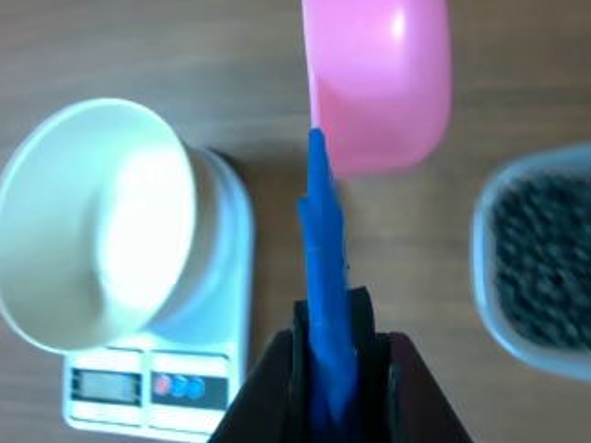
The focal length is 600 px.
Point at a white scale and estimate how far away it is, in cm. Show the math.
Location: (150, 388)
Edge pixels: (115, 432), (251, 220)
Span in the image = √((251 − 115)² + (432 − 220)²) = 252 px
Actual span ≈ 18.7 cm
Depth = focal length × actual span / span in the image = 600 × 18.7 / 252 = 44.5 cm
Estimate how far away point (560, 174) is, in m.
0.334
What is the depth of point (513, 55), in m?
0.428
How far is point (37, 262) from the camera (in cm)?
42.8
